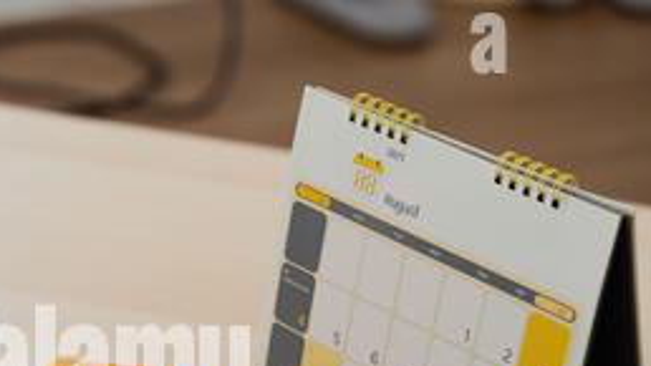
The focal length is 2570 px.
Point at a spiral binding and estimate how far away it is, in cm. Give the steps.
Position in the image: (533, 177)
Edges: (498, 165), (563, 190)
Size in pixels = sqrt((563 - 498)^2 + (190 - 165)^2) = 70 px
Physical size: about 2.7 cm
Distance from the camera = focal length * physical size / size in pixels = 2570 * 2.7 / 70 = 99.1 cm
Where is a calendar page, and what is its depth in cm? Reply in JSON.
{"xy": [425, 362], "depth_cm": 104.8}
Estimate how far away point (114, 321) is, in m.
1.253
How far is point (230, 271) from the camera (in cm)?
130.7
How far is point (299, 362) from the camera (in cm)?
110.9
